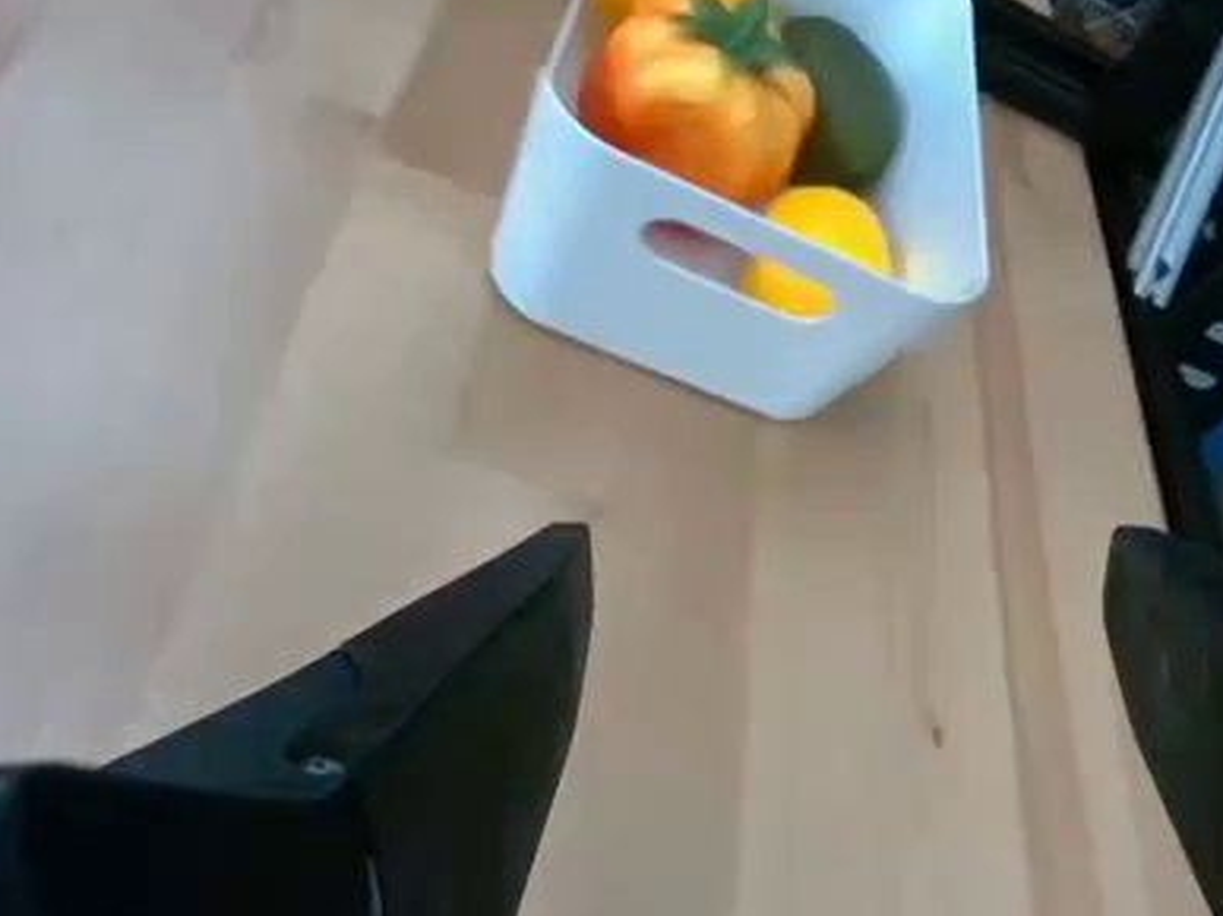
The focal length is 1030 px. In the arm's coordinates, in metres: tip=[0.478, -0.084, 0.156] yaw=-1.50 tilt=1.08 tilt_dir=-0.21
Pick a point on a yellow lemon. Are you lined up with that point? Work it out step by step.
Yellow lemon: pixel (801, 301)
Where the gripper would land if lowered vertically: (463, 893)
Offset right in the image ≈ 0.060 m
Offset up in the image ≈ 0.162 m
Image right, in the arm's axes = (cos(yaw), sin(yaw)) = (cos(-1.50), sin(-1.50)) = (0.071, -0.997)
Image up, in the arm's axes = (-sin(yaw), cos(yaw)) = (0.997, 0.071)
Move = offset right × image right + offset up × image up = 0.060 × (0.071, -0.997) + 0.162 × (0.997, 0.071) = (0.166, -0.048) m
New position = tip + move = (0.478, -0.084) + (0.166, -0.048) = (0.644, -0.132) m
Length of the move = √(0.166² + (-0.048)²) = 0.173 m
Lined up (within 0.02 m)? 0.173 ≥ 0.02, so no
